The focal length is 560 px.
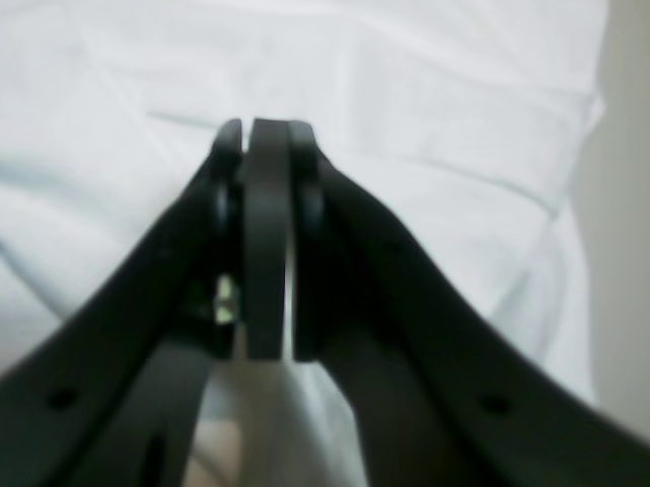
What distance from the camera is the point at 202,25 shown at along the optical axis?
0.542 ft

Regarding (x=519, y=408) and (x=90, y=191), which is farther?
(x=90, y=191)

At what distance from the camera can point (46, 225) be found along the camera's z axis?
14.2 centimetres

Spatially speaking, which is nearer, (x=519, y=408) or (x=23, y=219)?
(x=519, y=408)

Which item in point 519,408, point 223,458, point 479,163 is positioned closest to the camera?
point 519,408

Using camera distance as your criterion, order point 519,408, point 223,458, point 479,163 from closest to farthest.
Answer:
1. point 519,408
2. point 223,458
3. point 479,163

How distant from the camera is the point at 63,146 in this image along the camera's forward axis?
0.480ft

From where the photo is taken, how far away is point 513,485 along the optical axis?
50 mm

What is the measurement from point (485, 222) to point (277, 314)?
0.347 feet

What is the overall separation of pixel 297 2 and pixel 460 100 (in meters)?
0.063

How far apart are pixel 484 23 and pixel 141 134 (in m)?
0.126

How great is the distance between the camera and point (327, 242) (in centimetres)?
9.6

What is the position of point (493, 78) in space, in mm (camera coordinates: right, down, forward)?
(57, -57, 194)

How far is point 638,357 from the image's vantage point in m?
0.189

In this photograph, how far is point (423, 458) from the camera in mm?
66

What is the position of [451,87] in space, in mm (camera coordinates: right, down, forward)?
(42, -53, 188)

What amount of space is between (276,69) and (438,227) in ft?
0.231

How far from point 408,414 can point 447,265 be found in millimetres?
110

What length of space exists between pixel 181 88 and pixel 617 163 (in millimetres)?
151

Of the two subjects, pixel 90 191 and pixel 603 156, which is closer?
pixel 90 191

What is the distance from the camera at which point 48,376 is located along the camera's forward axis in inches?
2.35

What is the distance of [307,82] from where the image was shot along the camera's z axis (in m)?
0.172

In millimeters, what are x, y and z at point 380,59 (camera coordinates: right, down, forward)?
(18, -61, 182)
